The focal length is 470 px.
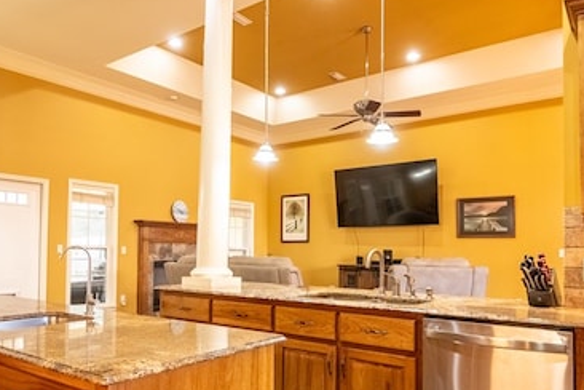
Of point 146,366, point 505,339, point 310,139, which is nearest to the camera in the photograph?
point 146,366

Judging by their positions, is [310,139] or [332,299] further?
[310,139]

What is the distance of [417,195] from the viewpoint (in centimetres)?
718

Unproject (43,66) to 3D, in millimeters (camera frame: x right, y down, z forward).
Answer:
(-3011, -1546, 5562)

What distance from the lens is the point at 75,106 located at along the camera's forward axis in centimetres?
595

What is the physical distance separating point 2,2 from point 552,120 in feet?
21.3

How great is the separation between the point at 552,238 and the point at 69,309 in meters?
6.05

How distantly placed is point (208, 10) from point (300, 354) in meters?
2.54

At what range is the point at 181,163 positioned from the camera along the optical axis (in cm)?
728

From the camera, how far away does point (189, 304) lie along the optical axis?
10.8 feet

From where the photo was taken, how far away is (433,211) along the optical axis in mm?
7040

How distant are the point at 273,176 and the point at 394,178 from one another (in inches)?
97.5

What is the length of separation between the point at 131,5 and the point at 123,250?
3.30 metres

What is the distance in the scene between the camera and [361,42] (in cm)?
599

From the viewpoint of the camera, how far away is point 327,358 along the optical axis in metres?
2.65

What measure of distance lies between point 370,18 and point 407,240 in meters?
3.41

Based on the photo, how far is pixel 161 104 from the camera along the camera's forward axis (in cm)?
694

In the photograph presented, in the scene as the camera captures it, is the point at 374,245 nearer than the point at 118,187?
No

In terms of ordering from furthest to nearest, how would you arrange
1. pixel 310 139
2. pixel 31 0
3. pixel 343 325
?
pixel 310 139
pixel 31 0
pixel 343 325

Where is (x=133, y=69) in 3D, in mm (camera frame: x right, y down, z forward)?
(-2041, -1590, 5950)

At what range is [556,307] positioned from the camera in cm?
256

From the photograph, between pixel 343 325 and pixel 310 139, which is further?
pixel 310 139

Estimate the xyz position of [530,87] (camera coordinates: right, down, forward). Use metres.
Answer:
(3.04, -1.37, 6.35)
